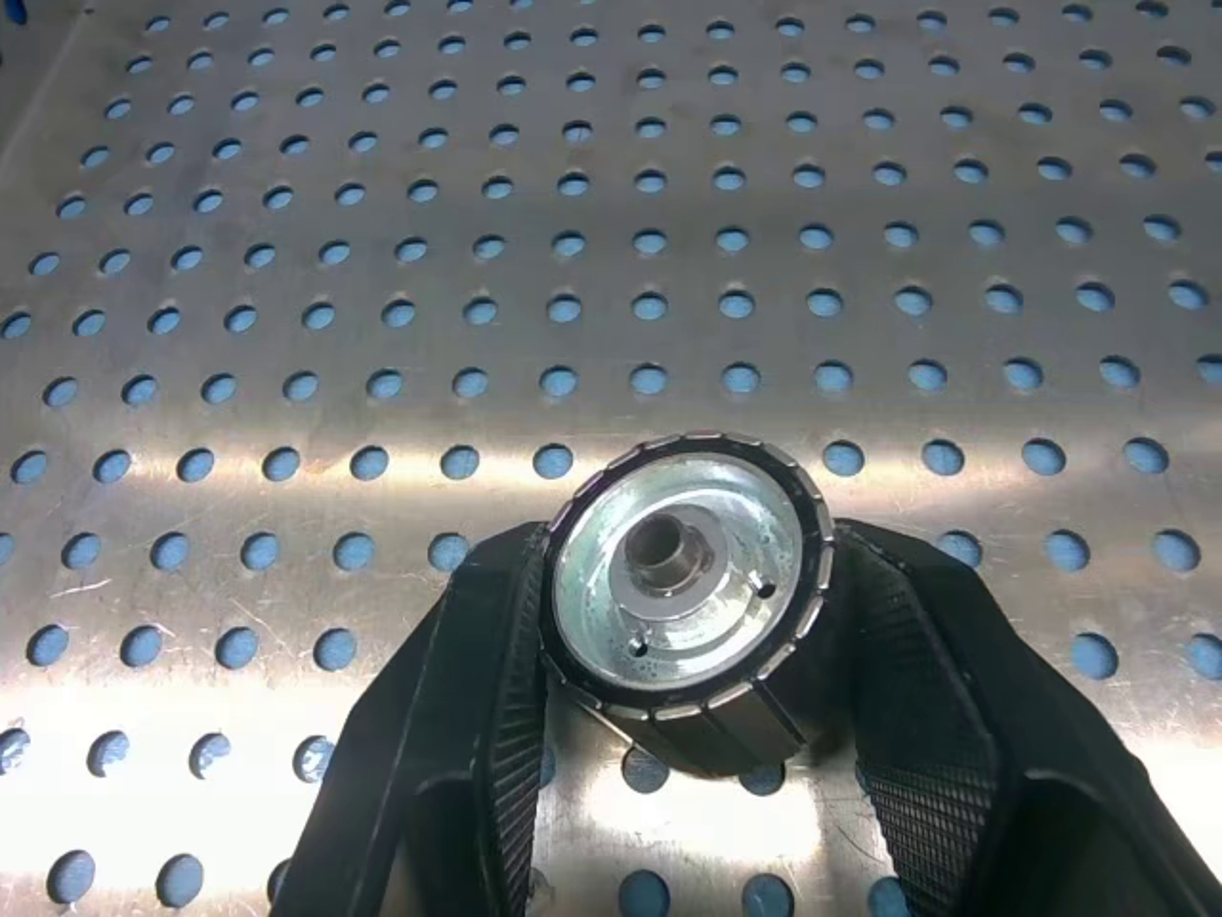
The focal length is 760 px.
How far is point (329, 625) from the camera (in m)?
0.115
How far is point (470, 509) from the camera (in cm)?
12.3
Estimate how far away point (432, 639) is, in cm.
7.3
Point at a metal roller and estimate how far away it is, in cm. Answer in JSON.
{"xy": [690, 621], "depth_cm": 8.5}
